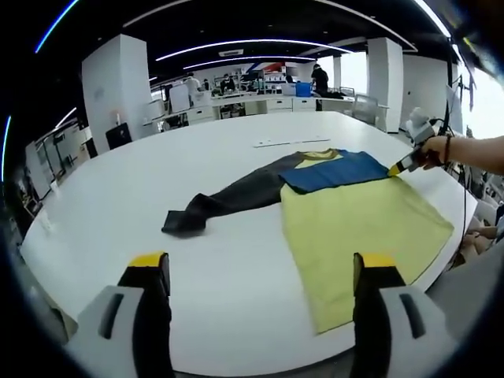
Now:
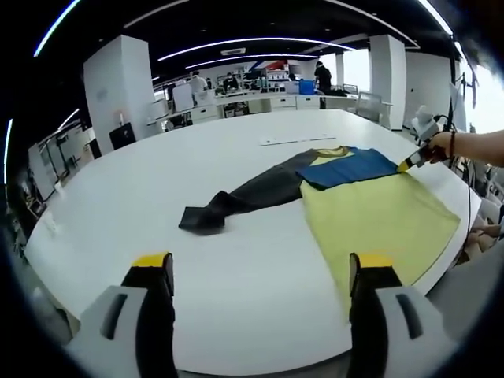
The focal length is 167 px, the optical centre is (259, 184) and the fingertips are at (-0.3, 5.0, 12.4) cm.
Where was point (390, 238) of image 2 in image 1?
[376, 243]
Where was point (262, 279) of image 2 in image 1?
[239, 282]
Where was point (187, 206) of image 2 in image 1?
[170, 210]
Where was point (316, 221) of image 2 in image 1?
[295, 226]
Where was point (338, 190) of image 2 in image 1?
[321, 195]
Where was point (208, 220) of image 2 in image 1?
[188, 223]
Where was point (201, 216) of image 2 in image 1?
[181, 220]
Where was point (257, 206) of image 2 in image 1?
[237, 209]
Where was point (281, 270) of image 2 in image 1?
[257, 274]
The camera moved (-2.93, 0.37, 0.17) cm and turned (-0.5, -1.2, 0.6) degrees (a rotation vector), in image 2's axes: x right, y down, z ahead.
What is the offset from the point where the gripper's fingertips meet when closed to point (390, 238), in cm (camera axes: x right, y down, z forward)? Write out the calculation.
Match in image 1: (376, 243)
Lens distortion: too large to triangulate
Depth by eye ~ 20.6 cm
Right of the camera ~ 22.3 cm
Down from the camera ~ 9.1 cm
Offset = (right, down, depth) - fingertips = (22.3, 9.1, 20.6) - (-0.3, 5.0, 12.4) = (22.6, 4.1, 8.2) cm
Between the fingers? no
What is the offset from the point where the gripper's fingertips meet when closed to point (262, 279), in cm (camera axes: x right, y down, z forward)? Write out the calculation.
Match in image 1: (239, 282)
Lens distortion: too large to triangulate
Depth by eye ~ 19.6 cm
Right of the camera ~ 0.4 cm
Down from the camera ~ 12.5 cm
Offset = (right, down, depth) - fingertips = (0.4, 12.5, 19.6) - (-0.3, 5.0, 12.4) = (0.7, 7.5, 7.2) cm
Between the fingers? no
